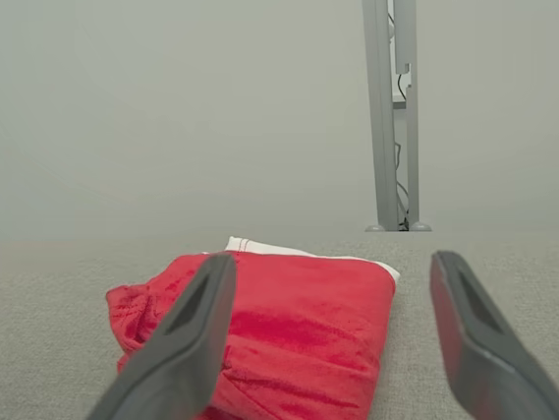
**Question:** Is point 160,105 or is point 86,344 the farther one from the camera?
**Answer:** point 160,105

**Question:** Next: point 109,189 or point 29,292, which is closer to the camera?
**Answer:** point 29,292

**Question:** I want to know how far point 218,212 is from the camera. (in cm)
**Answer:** approx. 91.9 centimeters

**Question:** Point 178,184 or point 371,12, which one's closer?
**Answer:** point 371,12

